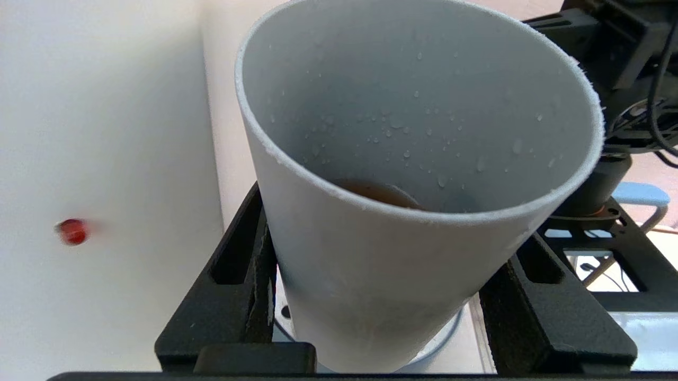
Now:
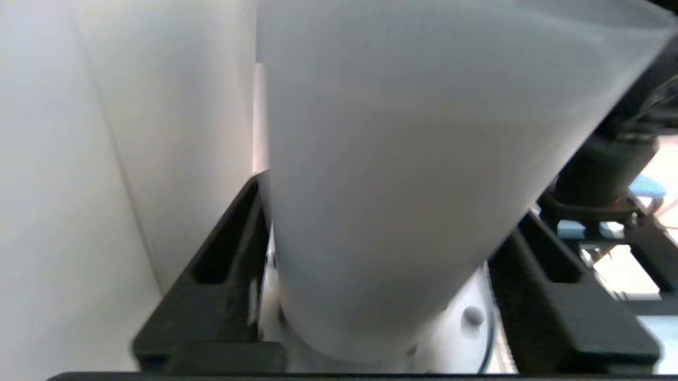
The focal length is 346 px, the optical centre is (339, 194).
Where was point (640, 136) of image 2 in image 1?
[612, 155]
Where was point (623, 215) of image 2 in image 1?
[606, 223]
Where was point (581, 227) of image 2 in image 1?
[568, 235]
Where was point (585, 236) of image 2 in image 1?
[570, 242]
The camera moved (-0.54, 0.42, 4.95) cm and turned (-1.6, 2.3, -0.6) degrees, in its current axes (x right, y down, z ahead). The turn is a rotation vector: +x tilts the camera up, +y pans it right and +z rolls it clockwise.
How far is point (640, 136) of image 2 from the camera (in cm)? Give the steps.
Match in image 1: (612, 155)
Lens distortion: small
Without the rotation = (612, 155) rotated by (1.6, -2.3, 0.6) degrees = (591, 149)
Parallax in x = 591 - 640 = -49 px
Pixels from centre = 591 - 339 = 252 px
Depth = (focal length * move right - pixels from centre * move ahead) / parallax = (346 * (-0.54) - 252 * 4.95) / (-49) = (-186.84 - 1247.4) / (-49) = -1434.24 / (-49) = 29.3 cm
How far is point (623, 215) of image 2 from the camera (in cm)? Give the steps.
Match in image 1: (606, 223)
Lens distortion: small
Without the rotation = (606, 223) rotated by (1.6, -2.3, 0.6) degrees = (584, 215)
Parallax in x = 584 - 623 = -39 px
Pixels from centre = 584 - 339 = 245 px
Depth = (focal length * move right - pixels from centre * move ahead) / parallax = (346 * (-0.54) - 245 * 4.95) / (-39) = (-186.84 - 1212.75) / (-39) = -1399.59 / (-39) = 35.9 cm
